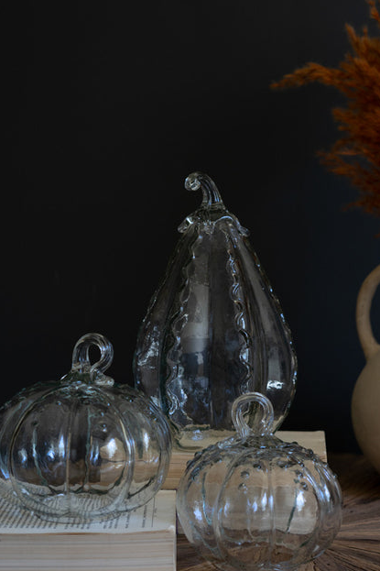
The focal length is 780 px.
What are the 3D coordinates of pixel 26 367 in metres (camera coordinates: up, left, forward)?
(-0.13, 0.26, 1.22)

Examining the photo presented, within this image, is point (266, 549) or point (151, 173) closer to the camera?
point (266, 549)

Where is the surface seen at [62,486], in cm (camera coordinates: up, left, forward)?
(-16, 10, 63)

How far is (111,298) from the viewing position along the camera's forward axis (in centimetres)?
119

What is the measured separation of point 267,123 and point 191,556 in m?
0.67

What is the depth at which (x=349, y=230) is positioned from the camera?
1.12 m

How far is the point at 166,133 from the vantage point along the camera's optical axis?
3.84 ft

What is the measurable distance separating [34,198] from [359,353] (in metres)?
0.55

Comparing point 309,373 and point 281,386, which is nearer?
point 281,386

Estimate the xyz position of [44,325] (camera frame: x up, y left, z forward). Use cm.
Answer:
(-6, 23, 122)

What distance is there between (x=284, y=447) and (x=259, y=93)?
0.65m

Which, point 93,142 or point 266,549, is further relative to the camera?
point 93,142

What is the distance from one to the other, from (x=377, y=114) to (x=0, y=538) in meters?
0.62

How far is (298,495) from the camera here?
60cm

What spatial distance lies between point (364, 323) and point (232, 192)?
0.30m

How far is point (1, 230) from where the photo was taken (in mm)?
1219

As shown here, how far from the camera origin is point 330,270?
44.5 inches

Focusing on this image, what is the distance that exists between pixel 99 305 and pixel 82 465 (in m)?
0.58

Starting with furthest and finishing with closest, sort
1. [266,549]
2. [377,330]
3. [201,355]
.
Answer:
[377,330], [201,355], [266,549]

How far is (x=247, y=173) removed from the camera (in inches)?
44.8

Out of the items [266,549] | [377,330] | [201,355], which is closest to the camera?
[266,549]

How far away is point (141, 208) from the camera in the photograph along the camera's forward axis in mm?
1175

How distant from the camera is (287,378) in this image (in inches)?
33.6
